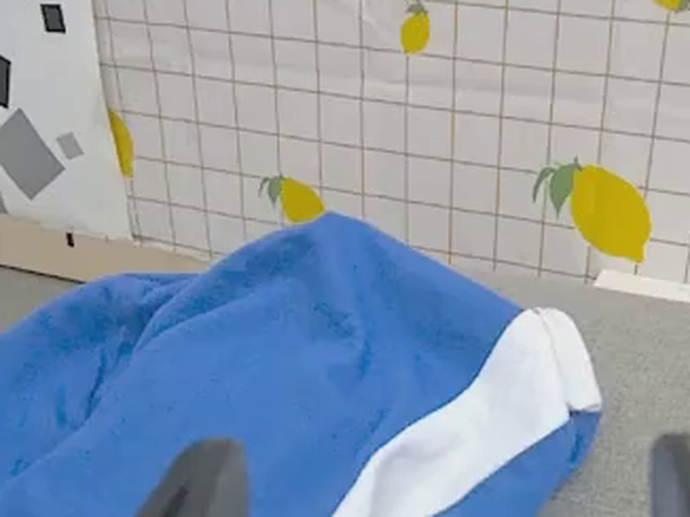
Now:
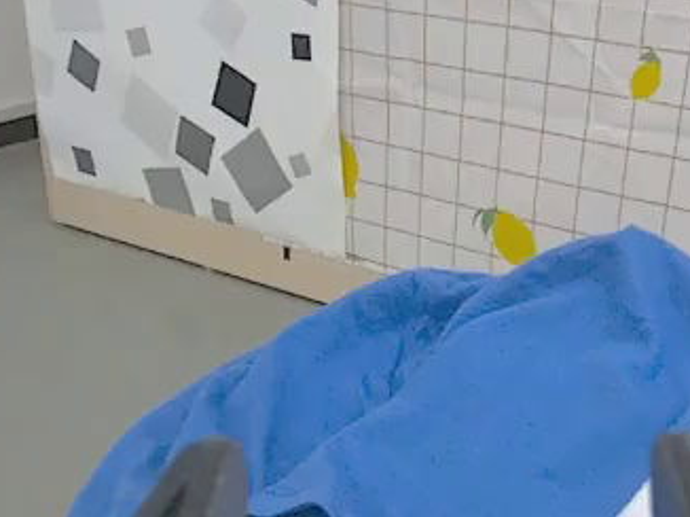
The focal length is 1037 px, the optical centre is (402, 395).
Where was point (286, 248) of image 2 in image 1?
[68, 235]
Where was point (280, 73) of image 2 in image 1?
[34, 47]
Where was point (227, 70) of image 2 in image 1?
out of view
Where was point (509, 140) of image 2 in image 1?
[285, 104]
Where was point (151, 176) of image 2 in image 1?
out of view
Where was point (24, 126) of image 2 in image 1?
out of view
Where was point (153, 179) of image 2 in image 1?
out of view
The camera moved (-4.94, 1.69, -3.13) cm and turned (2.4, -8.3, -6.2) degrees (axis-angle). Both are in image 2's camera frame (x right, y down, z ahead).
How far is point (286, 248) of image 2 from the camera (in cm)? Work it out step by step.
In image 1: (68, 235)
Lens distortion: small
Corrected for the turn = (68, 235) rotated by (-2.4, 8.3, 6.2) degrees = (245, 258)
Shift in x = 245 - 286 = -41 px
Pixels from centre = 245 - 402 = -157 px
Depth = (focal length × move right - pixels from centre × move ahead) / shift = (1037 × (-4.94) - (-157) × (-3.13)) / (-41) = (-5122.78 - 491.41) / (-41) = -5614.19 / (-41) = 136.9 cm
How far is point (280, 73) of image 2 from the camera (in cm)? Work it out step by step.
In image 1: (34, 47)
Lens distortion: small
Corrected for the turn = (34, 47) rotated by (-2.4, 8.3, 6.2) degrees = (234, 79)
Shift in x = 234 - 280 = -46 px
Pixels from centre = 234 - 402 = -168 px
Depth = (focal length × move right - pixels from centre × move ahead) / shift = (1037 × (-4.94) - (-168) × (-3.13)) / (-46) = (-5122.78 - 525.84) / (-46) = -5648.62 / (-46) = 122.8 cm
